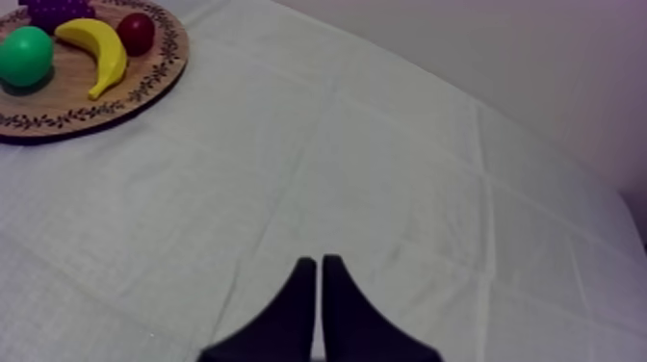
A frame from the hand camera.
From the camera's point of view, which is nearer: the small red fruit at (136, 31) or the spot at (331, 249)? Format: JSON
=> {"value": "spot at (331, 249)"}
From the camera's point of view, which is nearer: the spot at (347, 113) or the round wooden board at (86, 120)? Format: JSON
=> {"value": "round wooden board at (86, 120)"}
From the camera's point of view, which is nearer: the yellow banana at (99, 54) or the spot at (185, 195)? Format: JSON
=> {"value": "spot at (185, 195)"}
